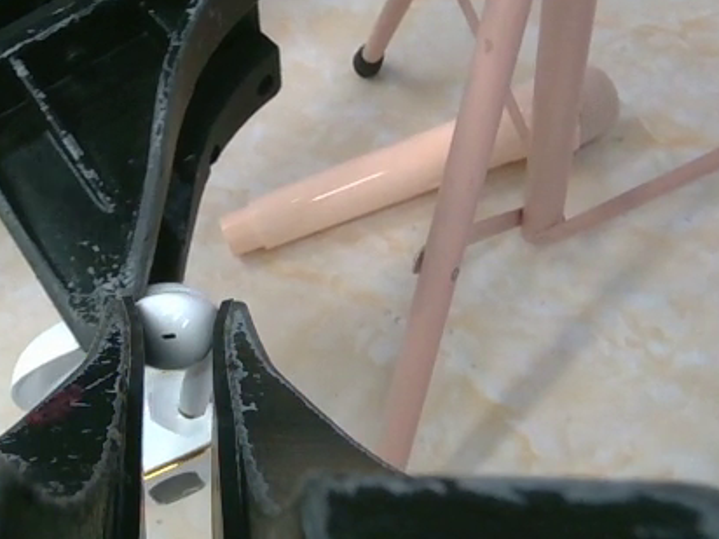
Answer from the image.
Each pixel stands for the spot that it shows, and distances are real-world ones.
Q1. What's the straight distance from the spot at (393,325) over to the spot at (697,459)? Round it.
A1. I get 15 cm.

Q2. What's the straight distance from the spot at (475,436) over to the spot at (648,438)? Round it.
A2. I get 7 cm.

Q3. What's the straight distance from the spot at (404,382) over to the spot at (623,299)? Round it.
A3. I get 17 cm.

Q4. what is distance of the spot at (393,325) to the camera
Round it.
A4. Around 42 cm.

